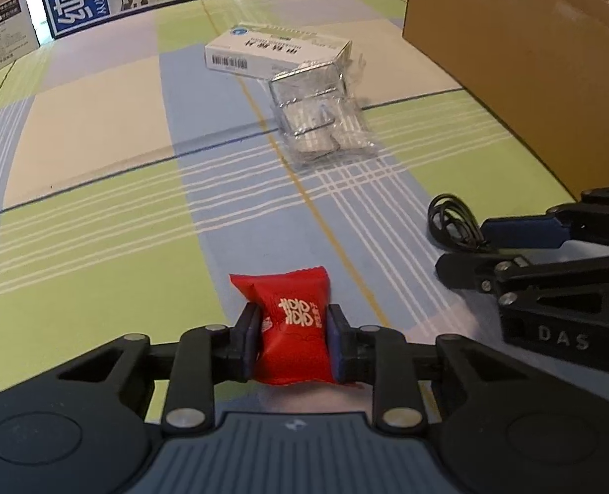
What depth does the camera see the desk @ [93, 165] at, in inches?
9.3 in
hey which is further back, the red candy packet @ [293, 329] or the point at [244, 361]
The red candy packet @ [293, 329]
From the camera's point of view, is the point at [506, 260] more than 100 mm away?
Yes
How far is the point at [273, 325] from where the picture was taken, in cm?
13.9 cm
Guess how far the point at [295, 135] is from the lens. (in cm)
24.3 cm
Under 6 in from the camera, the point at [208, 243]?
No
